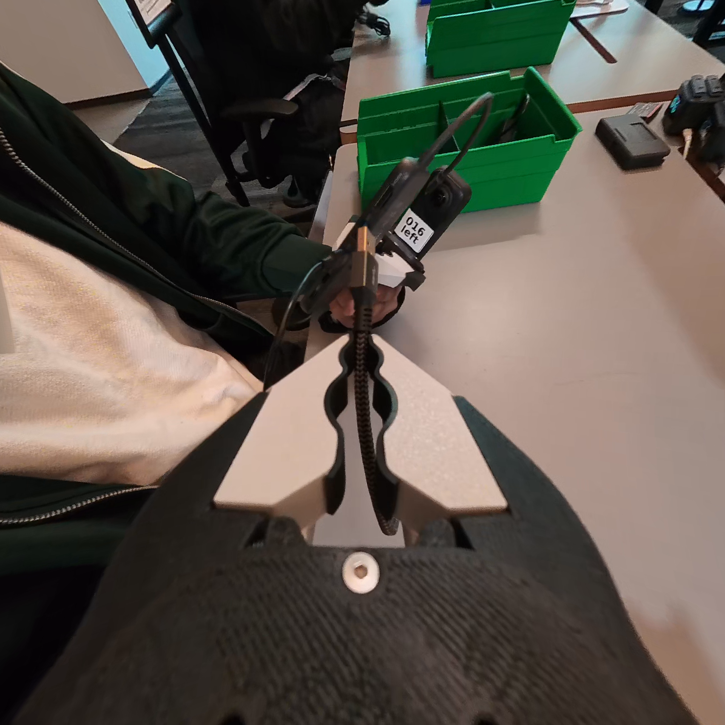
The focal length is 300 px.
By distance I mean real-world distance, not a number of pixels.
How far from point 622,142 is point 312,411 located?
0.697 m

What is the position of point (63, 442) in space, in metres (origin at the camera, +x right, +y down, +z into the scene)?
(-0.222, 0.059, 0.226)

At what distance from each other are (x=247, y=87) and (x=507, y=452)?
1.210 metres

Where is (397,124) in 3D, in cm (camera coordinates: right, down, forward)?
(6.2, -42.6, 54.4)

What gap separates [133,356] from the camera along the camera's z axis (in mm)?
289

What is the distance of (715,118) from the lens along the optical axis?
451 mm

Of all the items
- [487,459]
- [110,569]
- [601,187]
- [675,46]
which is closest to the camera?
[110,569]

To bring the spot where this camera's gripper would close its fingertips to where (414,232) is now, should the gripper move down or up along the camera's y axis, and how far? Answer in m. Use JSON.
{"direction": "up", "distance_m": 0.128}

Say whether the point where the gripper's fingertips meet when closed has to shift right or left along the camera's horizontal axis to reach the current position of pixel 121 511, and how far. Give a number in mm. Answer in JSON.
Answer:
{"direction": "left", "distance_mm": 205}

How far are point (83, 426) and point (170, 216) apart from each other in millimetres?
260

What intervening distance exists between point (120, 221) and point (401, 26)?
1.156 m

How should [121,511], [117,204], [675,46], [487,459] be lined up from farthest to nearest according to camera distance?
[675,46] → [117,204] → [121,511] → [487,459]

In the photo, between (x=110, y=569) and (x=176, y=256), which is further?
(x=176, y=256)

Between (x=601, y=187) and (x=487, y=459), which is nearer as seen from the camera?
(x=487, y=459)

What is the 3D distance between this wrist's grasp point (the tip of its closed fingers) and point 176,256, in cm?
36.9

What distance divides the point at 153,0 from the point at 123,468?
0.877m

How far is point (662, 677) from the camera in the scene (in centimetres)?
4.3

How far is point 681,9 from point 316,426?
436.8 centimetres

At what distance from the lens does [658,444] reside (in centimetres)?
29.2

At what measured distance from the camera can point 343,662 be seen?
0.134 feet

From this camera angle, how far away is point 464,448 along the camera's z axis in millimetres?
77

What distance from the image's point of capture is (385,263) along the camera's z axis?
0.240 metres

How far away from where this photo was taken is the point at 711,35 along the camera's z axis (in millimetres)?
2063

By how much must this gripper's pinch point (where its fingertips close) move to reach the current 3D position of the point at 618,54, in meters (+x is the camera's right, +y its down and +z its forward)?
(0.564, -0.664, 0.518)

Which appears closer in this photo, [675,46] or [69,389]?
[69,389]

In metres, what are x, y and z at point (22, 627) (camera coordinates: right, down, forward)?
(-0.228, 0.178, 0.205)

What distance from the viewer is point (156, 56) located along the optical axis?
3122 mm
